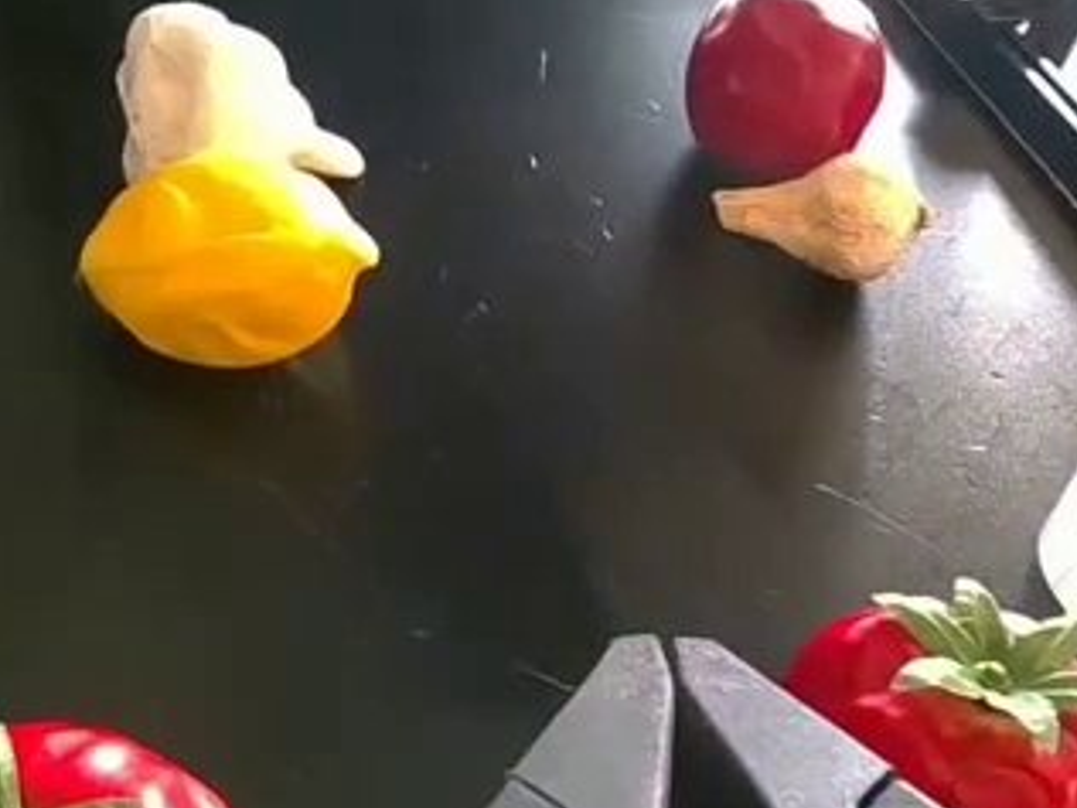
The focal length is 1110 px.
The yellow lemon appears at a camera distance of 26.3 centimetres.
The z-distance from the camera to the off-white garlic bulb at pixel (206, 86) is 28.6 centimetres.
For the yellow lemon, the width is 5.9 centimetres.
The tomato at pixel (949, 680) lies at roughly 19.6 centimetres from the camera.
